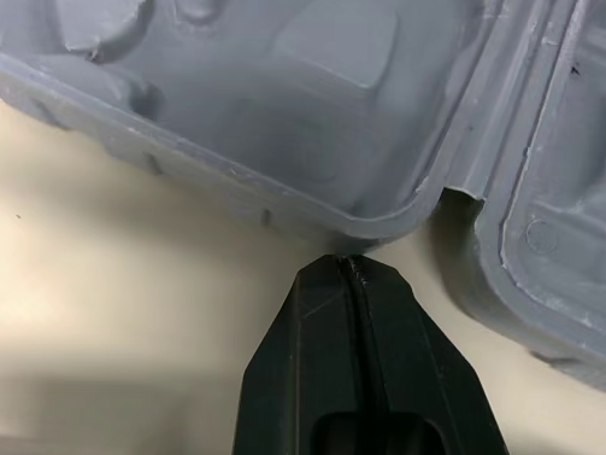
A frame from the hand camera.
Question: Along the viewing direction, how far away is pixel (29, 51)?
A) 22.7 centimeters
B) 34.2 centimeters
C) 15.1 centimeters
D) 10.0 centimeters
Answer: D

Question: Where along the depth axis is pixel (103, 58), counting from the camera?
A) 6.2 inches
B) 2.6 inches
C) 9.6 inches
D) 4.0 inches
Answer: D

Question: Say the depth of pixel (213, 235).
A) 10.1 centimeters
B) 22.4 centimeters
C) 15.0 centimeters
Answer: A

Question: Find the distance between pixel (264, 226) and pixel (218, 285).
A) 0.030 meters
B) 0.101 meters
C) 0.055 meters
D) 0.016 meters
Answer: D

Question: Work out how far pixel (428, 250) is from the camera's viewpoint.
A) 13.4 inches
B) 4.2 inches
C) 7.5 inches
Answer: B

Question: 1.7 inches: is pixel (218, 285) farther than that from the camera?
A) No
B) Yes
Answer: B

